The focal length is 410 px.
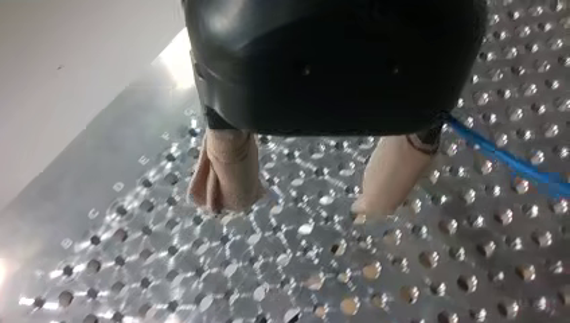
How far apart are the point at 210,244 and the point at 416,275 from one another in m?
0.106

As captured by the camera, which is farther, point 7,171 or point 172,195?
point 7,171

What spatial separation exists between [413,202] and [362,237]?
0.110 ft

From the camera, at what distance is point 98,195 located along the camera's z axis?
237 mm

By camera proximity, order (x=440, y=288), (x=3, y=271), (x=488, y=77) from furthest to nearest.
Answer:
(x=488, y=77) → (x=3, y=271) → (x=440, y=288)

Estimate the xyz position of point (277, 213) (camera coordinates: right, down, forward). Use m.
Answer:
(-0.007, 0.021, 0.221)

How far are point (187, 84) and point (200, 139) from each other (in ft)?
0.145

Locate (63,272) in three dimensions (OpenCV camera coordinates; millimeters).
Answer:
(-120, 52, 219)

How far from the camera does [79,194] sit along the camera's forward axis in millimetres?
238

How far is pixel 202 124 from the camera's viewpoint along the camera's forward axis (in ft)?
0.825

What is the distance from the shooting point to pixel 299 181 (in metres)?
0.229

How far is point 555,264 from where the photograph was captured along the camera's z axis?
19.5 centimetres

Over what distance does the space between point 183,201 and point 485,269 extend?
0.527 ft

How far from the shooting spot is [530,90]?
0.787 ft

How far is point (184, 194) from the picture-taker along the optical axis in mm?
232

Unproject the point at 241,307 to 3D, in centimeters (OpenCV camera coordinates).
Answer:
(-2.4, 6.6, 20.2)

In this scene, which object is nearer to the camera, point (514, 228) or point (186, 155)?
point (514, 228)

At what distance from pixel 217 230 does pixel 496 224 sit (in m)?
0.144

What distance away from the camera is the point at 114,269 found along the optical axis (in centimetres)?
21.6

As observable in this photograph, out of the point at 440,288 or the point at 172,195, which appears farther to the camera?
the point at 172,195

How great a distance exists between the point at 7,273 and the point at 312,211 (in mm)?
169

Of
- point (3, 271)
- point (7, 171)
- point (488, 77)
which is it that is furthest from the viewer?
point (7, 171)

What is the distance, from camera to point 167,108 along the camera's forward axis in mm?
259
